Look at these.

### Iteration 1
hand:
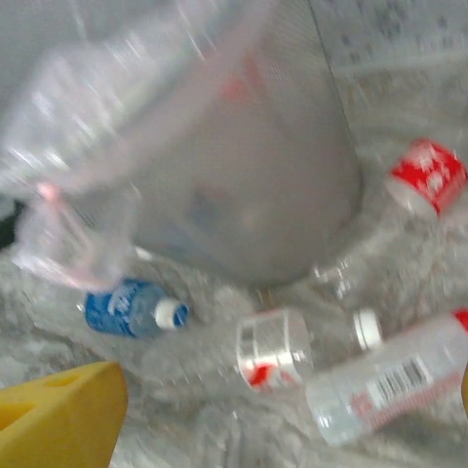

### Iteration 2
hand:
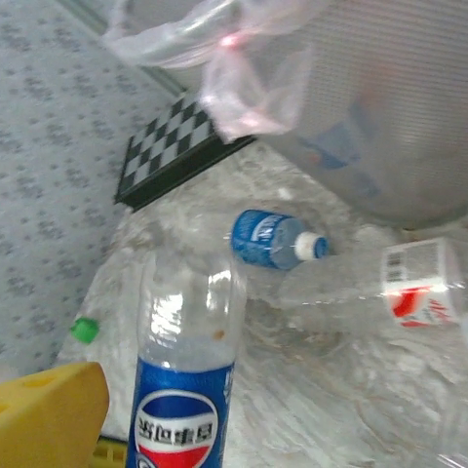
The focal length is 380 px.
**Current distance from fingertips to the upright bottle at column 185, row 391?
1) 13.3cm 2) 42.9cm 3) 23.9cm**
1

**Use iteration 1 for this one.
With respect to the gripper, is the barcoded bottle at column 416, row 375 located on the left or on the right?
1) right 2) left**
1

